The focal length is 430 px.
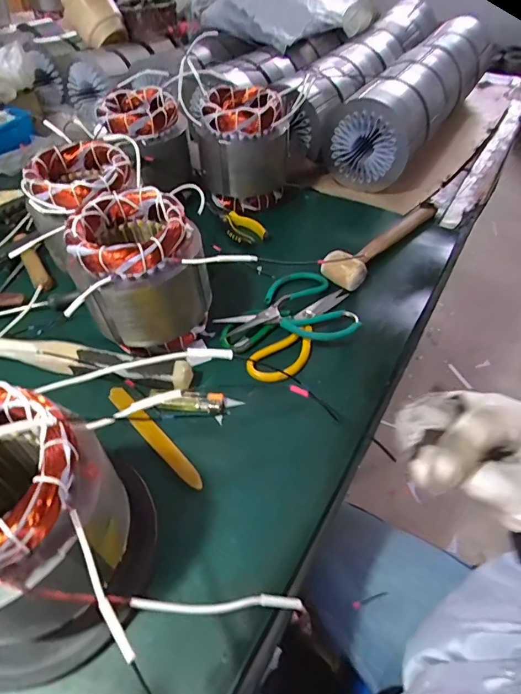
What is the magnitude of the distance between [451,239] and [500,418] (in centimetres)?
52.5

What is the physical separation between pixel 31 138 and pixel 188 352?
85.6 cm

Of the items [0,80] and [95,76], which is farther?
[95,76]

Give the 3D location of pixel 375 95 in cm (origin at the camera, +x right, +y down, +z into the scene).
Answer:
(19.5, -42.8, 72.7)

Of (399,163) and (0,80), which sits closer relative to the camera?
(399,163)

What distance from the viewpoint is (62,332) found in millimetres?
592

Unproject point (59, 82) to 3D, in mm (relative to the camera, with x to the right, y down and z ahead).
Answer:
(-469, -618, 998)

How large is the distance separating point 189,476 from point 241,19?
1.06m

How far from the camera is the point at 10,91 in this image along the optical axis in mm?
891

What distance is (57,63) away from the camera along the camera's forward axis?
975mm

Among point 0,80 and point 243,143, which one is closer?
point 243,143

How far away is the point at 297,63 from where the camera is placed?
100.7cm

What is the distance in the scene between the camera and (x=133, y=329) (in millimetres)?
490

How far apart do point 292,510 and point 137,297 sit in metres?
0.28

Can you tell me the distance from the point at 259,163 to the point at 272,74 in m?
0.37

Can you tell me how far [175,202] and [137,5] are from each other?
0.88 meters

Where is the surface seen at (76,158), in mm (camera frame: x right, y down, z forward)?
(-258, -265, 602)

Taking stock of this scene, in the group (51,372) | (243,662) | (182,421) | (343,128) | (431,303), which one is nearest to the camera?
(243,662)

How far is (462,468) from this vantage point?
0.730 ft

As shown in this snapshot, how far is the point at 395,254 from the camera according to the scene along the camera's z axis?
0.64 m

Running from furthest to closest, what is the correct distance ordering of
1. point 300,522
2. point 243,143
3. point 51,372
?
point 243,143 > point 51,372 > point 300,522

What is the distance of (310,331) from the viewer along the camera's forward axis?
0.54m

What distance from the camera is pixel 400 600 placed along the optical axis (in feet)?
1.73
